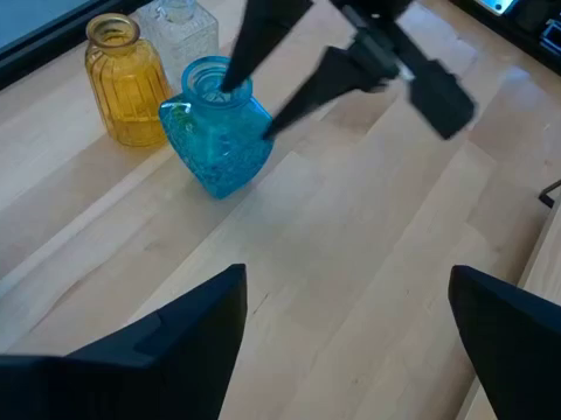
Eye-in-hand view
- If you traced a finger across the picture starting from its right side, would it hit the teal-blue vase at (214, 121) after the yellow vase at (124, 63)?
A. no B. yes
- A
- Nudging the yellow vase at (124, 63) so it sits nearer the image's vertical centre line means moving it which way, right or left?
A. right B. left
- A
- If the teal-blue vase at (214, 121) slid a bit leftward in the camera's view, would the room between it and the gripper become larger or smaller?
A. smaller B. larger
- B
